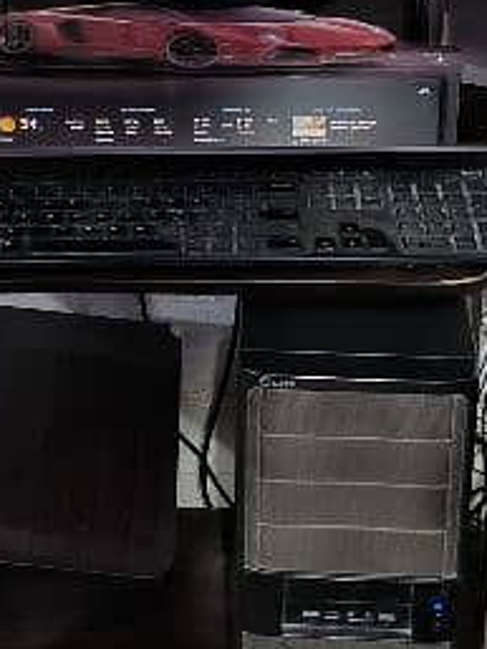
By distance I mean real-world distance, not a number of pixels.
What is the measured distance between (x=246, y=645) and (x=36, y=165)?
1.77 feet

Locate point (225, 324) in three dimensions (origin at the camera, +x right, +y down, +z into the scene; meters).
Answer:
(-0.02, 0.00, 2.24)

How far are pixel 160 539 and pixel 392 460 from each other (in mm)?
282

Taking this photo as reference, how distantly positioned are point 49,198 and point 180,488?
85 cm

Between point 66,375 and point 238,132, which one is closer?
point 238,132

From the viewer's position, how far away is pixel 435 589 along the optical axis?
5.51 ft

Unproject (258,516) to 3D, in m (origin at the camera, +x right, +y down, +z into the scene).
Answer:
(0.01, 0.18, 1.65)

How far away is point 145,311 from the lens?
7.27 ft

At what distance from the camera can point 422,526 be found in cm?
164

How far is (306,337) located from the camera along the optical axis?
5.22 ft

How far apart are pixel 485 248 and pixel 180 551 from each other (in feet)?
2.60

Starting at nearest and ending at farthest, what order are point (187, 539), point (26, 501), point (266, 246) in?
point (266, 246) < point (26, 501) < point (187, 539)

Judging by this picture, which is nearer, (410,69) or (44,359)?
(410,69)

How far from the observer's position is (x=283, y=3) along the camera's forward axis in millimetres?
1680

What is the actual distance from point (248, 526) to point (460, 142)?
1.44 feet

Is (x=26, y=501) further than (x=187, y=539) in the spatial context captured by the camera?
No

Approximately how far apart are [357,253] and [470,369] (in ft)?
0.57

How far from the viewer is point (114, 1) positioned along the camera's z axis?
5.52 feet

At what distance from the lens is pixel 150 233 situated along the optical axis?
4.90 feet

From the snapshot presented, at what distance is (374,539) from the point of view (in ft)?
5.42

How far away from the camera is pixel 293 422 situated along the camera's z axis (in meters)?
1.59

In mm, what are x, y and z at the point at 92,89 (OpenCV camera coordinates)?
(-141, -219, 1562)

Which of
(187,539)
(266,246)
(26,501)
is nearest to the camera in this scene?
(266,246)
